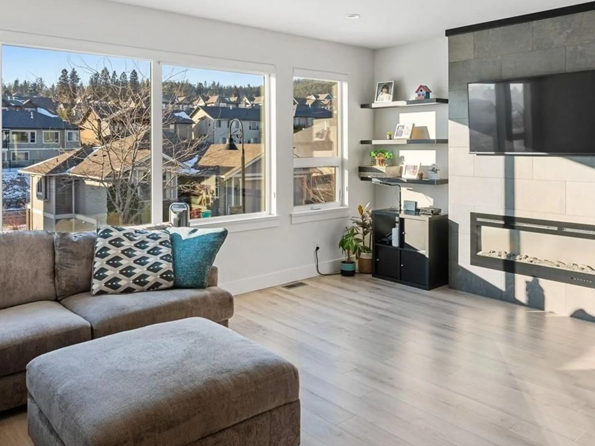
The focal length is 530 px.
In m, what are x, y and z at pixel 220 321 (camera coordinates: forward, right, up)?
(3.63, -0.51, -0.64)

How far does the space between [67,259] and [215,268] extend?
3.13 ft

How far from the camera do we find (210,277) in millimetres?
3729

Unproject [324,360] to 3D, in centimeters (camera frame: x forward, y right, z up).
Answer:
(349, 18, -87)

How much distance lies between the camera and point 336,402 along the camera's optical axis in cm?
295

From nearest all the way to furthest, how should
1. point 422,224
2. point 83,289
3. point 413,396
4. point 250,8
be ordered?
point 413,396, point 83,289, point 250,8, point 422,224

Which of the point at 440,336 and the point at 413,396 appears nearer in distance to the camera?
the point at 413,396

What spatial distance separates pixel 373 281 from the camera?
5499 millimetres

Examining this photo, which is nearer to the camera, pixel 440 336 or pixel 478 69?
pixel 440 336

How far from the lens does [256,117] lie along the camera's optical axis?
205 inches

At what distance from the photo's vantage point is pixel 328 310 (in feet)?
14.9

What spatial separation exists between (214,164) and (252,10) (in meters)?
1.46

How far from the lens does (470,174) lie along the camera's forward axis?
4.94 meters

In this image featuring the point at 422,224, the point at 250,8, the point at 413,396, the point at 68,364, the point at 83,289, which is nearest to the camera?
the point at 68,364

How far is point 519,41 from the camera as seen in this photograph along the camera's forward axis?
4.41 m

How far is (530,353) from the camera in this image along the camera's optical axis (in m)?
3.56

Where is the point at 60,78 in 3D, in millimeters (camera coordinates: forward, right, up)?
(3937, -1785, 1096)

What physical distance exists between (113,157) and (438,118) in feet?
10.7

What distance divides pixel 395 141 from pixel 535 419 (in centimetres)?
341

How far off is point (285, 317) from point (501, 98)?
266cm

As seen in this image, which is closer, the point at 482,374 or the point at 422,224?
the point at 482,374

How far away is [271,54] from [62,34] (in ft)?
6.46

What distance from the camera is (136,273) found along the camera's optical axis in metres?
3.52
